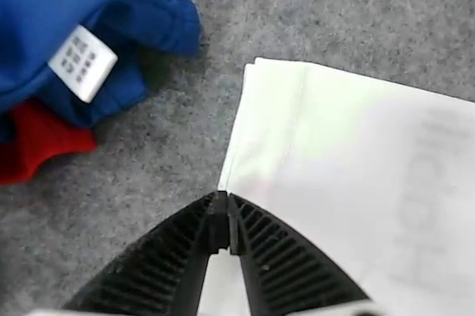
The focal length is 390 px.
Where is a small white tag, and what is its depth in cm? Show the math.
Position in the image: (83, 62)
Edges: (66, 84), (101, 41)
Apparent size = sqrt((101 - 66)^2 + (84 - 41)^2) = 55 px
Actual size: about 1.4 cm
Depth = focal length * actual size / apparent size = 390 * 1.4 / 55 = 9.9 cm
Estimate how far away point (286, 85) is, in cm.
14.9
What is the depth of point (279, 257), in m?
0.096
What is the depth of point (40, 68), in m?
0.101
